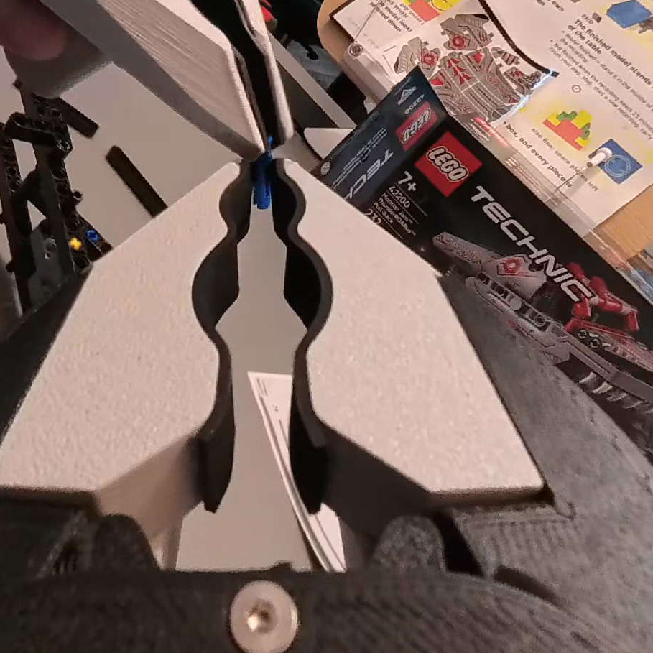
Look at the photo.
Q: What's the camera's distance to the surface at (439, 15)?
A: 47.4 centimetres
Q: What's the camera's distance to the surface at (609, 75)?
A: 46.2 centimetres
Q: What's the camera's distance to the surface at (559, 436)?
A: 7.7 centimetres
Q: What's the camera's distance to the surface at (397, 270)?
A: 9.7 centimetres
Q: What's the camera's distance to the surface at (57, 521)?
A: 6.3 centimetres
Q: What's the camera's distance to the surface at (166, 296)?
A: 8.8 centimetres
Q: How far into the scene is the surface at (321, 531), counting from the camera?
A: 27.4 centimetres
